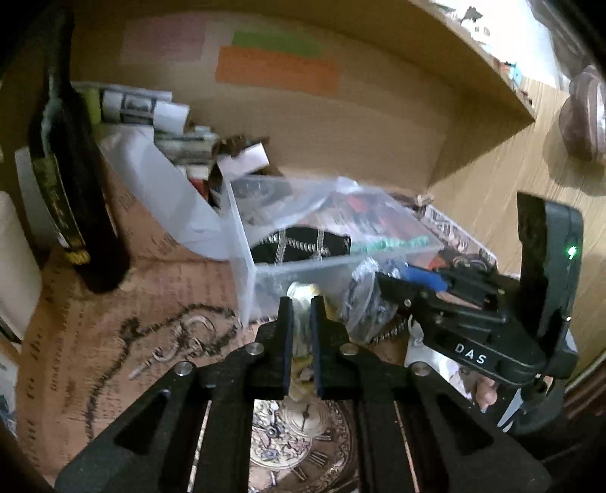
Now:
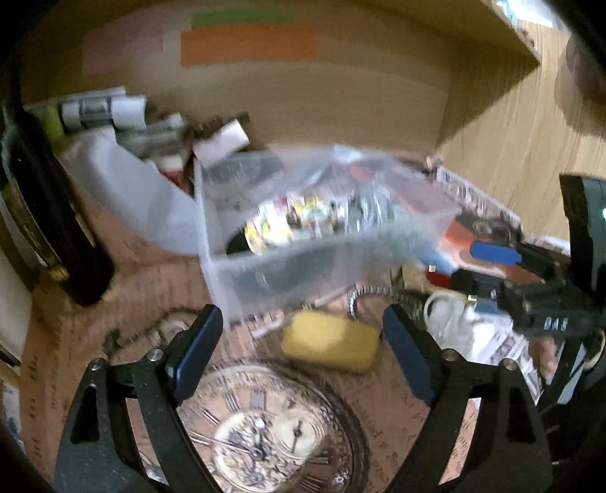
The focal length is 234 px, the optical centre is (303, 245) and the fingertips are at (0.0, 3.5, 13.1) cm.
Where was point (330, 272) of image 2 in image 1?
[331, 288]
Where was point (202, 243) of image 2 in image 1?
[240, 248]
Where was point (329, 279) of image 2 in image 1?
[328, 294]
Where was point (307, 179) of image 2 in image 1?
[312, 205]
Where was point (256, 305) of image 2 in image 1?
[270, 309]
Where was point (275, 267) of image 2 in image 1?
[289, 278]
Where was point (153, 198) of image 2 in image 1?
[179, 201]
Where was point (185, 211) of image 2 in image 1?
[206, 219]
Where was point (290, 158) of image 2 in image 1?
[299, 185]
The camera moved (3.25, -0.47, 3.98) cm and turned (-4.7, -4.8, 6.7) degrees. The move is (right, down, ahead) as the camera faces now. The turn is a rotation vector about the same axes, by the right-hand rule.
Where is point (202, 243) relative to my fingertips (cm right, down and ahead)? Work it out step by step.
In image 1: (240, 248)
Lens distortion: too large to triangulate
Depth by eye ≈ 13.2 cm
Right of the camera ≈ -6.1 cm
Down from the camera ≈ -0.1 cm
From the fingertips = (right, down, depth) − fingertips = (-6.1, -0.1, 13.2) − (0.0, 3.5, 13.1) = (-6.1, -3.6, 0.1) cm
Between the fingers? no
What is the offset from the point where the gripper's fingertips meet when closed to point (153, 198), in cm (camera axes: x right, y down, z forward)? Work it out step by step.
In image 1: (179, 201)
Lens distortion: too large to triangulate
Depth by eye ≈ 21.7 cm
Right of the camera ≈ -16.7 cm
Down from the camera ≈ -5.3 cm
From the fingertips = (right, down, depth) − fingertips = (-16.7, -5.3, 21.7) − (0.0, 3.5, 13.1) = (-16.7, -8.8, 8.6) cm
Between the fingers? no
